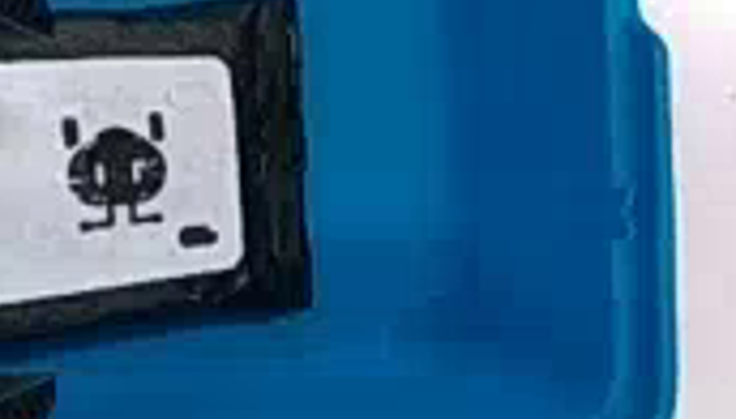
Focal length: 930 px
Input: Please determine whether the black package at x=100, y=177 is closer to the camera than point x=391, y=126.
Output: Yes.
